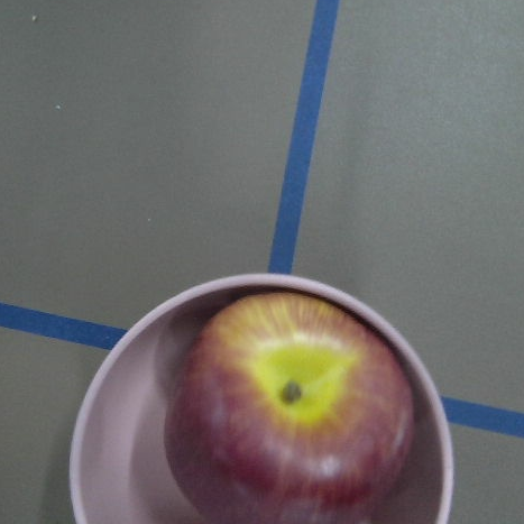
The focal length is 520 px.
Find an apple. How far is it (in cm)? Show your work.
Location: (290, 420)
Endpoints: (168, 407), (412, 407)
Size in pixels = 412 - 168 = 244 px
True size: about 8.1 cm
Distance from the camera = focal length * true size / size in pixels = 520 * 8.1 / 244 = 17.3 cm
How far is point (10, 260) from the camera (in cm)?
22.9
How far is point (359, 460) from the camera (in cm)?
15.9
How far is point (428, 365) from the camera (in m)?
0.22
